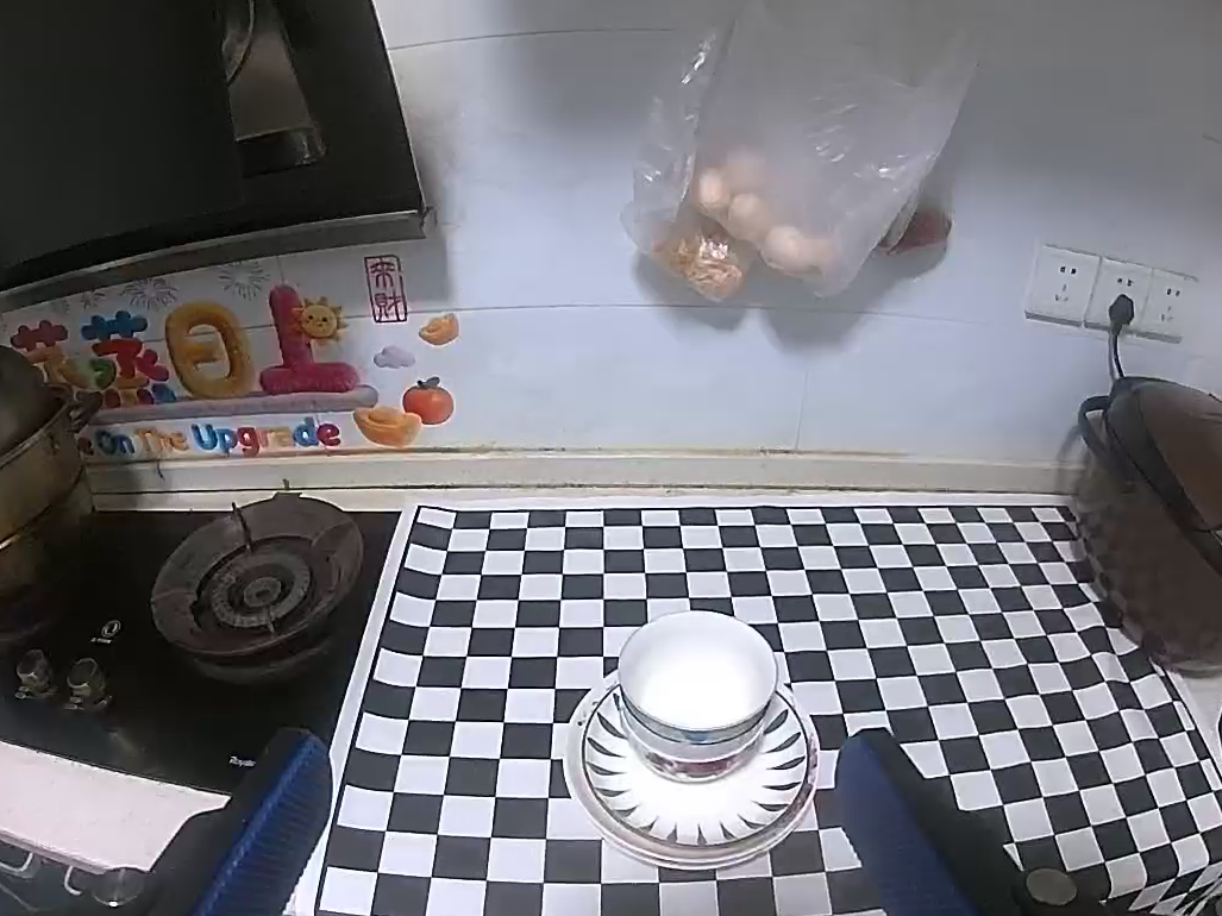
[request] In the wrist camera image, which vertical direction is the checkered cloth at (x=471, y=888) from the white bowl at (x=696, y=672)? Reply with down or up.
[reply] Down
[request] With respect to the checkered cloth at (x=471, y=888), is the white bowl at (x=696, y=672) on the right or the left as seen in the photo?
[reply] Right
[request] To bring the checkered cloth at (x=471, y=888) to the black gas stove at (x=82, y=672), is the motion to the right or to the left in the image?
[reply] Left
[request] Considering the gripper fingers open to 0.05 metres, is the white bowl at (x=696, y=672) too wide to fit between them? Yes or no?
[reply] Yes
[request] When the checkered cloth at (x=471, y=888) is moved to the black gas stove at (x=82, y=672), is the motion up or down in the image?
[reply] Up
